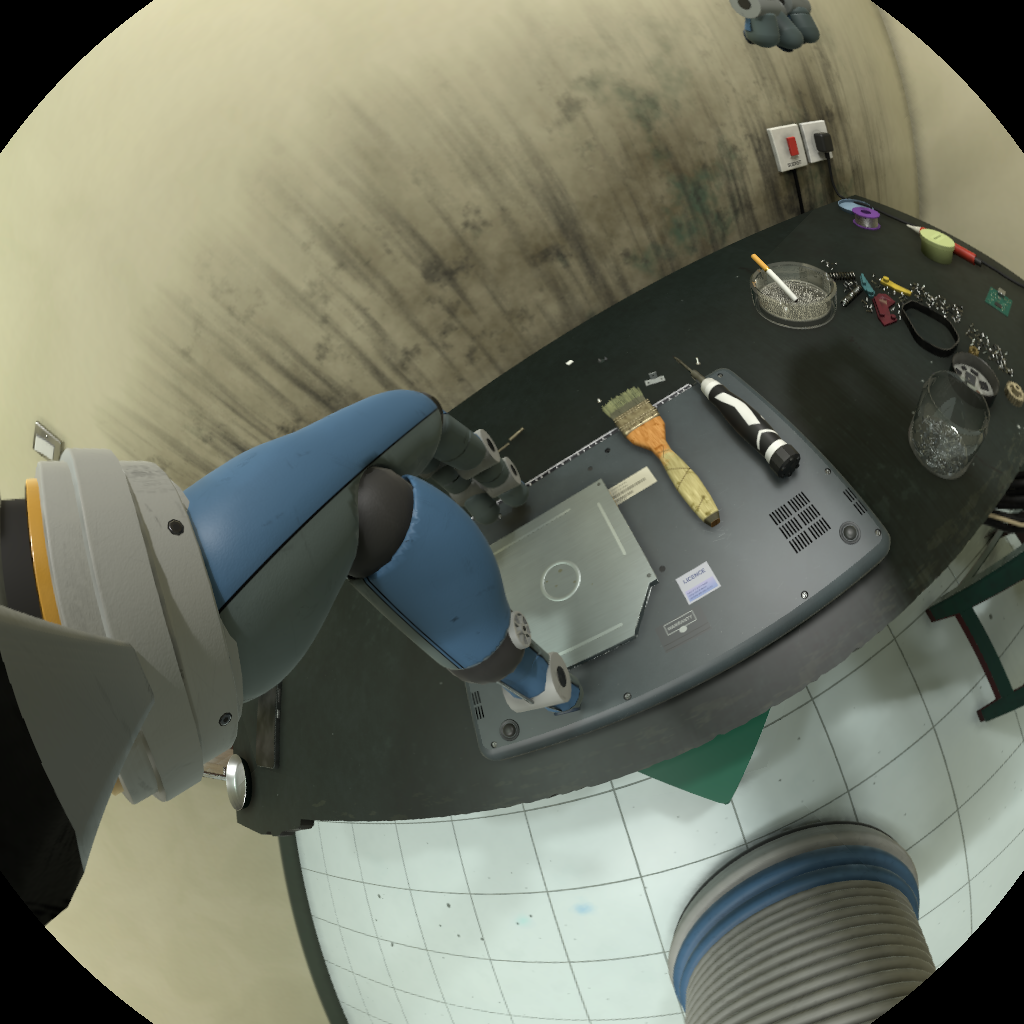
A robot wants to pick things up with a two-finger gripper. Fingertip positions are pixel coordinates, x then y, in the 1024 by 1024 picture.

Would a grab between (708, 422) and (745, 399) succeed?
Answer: Yes

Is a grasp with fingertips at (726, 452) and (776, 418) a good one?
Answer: Yes

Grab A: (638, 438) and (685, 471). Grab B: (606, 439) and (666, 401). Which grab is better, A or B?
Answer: B

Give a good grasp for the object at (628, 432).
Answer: [[639, 465], [684, 440]]

